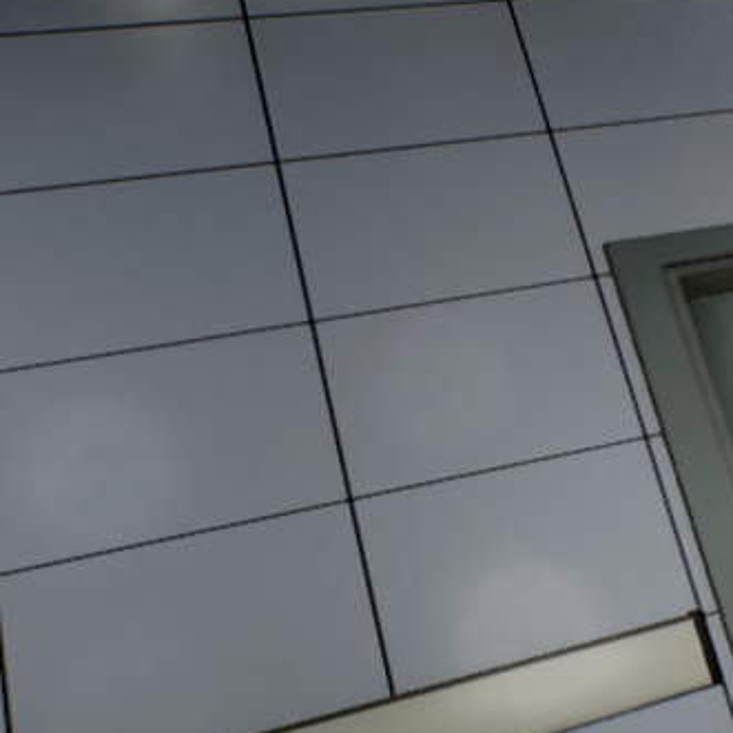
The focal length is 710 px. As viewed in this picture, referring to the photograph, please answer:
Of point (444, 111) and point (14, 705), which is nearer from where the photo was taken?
point (14, 705)

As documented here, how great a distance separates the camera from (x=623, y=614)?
1.67 m

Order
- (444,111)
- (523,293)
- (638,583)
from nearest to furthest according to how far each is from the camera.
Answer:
(638,583)
(523,293)
(444,111)

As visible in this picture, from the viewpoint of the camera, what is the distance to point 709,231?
2043mm

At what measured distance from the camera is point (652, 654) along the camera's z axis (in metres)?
1.58

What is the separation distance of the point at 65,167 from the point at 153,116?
275 millimetres

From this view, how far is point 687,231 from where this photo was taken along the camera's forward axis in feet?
6.70

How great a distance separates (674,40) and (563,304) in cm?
105

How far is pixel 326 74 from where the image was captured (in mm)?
2217

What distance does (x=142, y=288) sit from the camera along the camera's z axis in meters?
1.95

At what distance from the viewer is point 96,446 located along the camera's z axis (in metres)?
1.80

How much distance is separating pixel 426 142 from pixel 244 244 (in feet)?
2.01

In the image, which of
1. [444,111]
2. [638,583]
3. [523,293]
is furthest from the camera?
[444,111]

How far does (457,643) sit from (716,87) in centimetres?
192

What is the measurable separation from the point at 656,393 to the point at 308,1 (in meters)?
1.56

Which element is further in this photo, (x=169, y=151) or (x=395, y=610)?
(x=169, y=151)

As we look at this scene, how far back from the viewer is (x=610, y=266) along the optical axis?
2002 mm

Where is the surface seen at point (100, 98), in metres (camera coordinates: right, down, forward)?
(-0.70, -0.71, 2.15)

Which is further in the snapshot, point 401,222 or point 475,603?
point 401,222

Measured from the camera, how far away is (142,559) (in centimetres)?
170

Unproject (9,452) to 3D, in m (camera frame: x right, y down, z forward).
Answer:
(-0.83, 0.22, 1.79)

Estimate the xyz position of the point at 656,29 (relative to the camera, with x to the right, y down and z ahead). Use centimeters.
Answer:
(96, -109, 234)

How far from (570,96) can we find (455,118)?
0.38 meters
